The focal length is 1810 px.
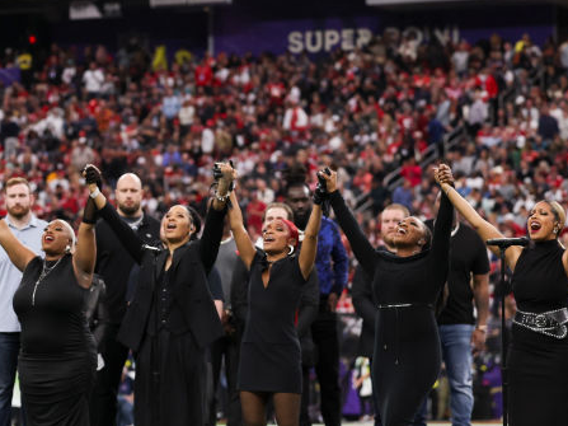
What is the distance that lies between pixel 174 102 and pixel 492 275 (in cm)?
1363

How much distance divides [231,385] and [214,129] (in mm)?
23803

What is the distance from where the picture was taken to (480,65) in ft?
124

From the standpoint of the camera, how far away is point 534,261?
10415 millimetres

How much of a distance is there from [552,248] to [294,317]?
1.82 metres

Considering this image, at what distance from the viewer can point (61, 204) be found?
33568 mm

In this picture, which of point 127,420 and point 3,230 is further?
point 127,420

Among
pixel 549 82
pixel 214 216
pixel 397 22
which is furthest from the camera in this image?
pixel 397 22

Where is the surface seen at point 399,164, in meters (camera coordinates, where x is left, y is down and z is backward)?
(-2.20, -0.92, -34.52)

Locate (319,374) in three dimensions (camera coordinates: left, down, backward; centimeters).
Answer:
(-27, 121, -1365)

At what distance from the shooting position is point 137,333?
1109 cm

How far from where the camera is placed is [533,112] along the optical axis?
3439 centimetres

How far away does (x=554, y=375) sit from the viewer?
410 inches

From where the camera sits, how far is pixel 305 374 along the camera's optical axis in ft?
45.0

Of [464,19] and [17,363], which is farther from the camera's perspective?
[464,19]

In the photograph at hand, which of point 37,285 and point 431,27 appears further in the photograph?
point 431,27

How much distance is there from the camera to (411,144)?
34994mm

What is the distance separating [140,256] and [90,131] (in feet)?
90.1

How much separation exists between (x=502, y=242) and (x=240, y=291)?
2976 millimetres

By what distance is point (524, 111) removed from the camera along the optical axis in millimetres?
34758

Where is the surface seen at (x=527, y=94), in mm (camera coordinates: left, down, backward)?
(-4777, -2316, -35571)

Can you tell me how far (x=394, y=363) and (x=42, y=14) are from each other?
36.4 m

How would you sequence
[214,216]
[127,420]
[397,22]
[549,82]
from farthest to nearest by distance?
[397,22]
[549,82]
[127,420]
[214,216]
